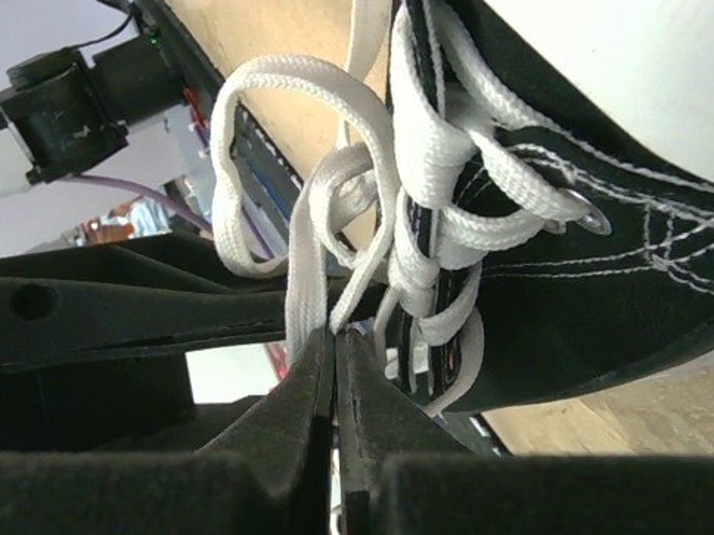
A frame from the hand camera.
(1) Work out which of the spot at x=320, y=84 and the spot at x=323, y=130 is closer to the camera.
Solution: The spot at x=320, y=84.
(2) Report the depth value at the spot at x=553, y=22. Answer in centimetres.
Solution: 6.9 centimetres.
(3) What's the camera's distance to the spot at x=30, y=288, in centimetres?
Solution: 13.5 centimetres.
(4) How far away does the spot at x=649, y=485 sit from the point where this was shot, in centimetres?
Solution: 3.3 centimetres.
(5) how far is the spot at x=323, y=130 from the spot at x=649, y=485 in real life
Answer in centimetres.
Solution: 28.1 centimetres.
